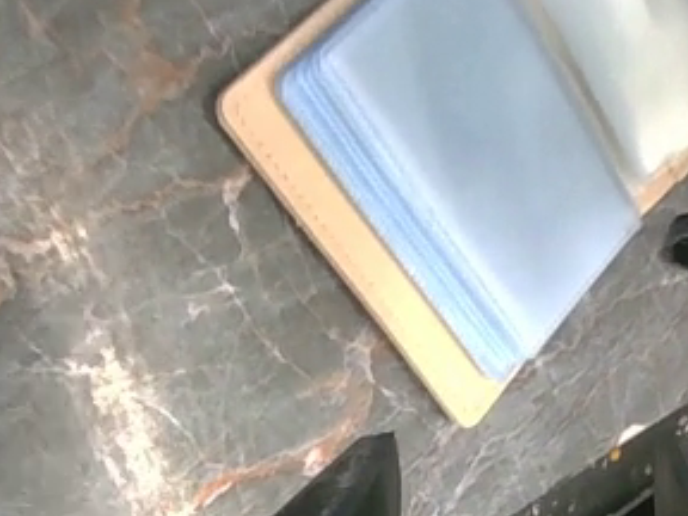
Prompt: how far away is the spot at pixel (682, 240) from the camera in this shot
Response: ~0.206 metres

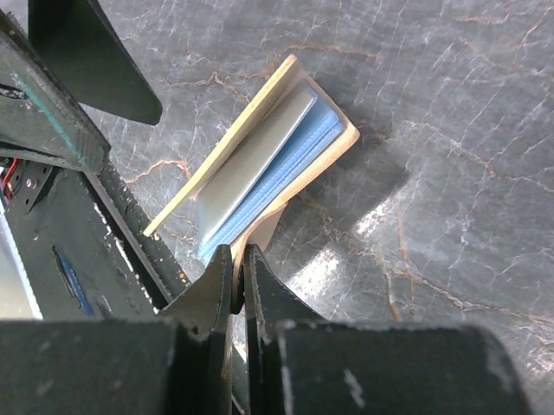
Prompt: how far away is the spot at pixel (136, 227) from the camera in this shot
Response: ~0.283 metres

